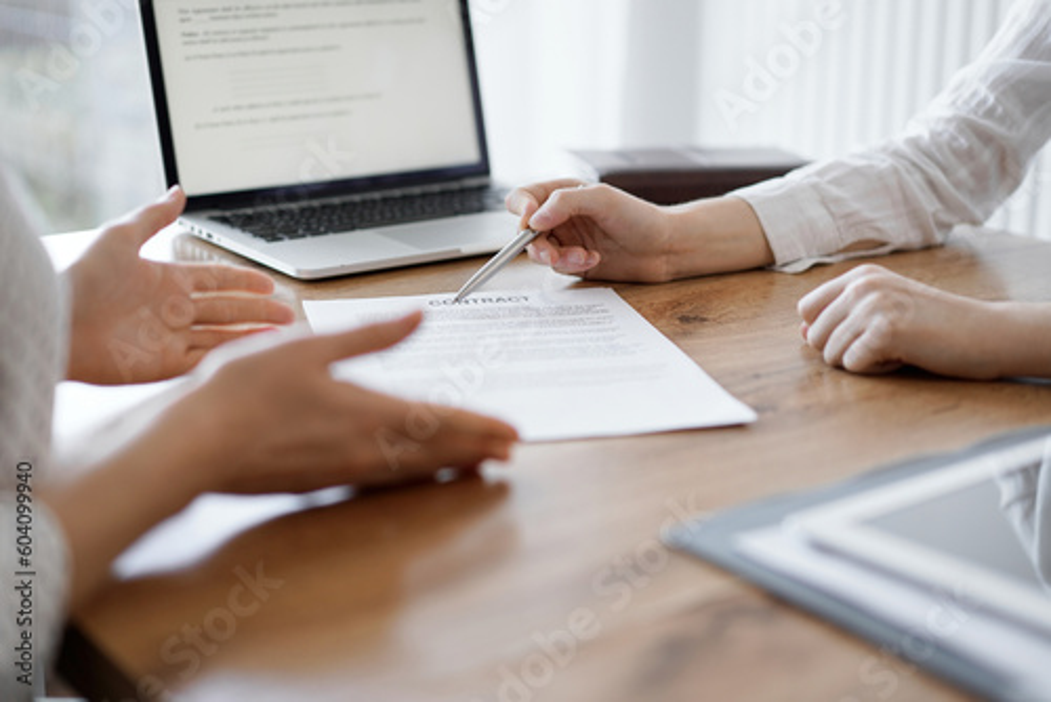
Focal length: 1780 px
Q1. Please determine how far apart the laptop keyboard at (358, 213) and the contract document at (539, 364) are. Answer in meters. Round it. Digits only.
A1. 0.4

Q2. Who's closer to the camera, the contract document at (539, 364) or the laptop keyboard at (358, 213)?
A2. contract document

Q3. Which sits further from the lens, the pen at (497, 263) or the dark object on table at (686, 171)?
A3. dark object on table

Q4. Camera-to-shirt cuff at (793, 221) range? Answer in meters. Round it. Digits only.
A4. 1.3

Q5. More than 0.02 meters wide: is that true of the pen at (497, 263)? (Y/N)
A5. N

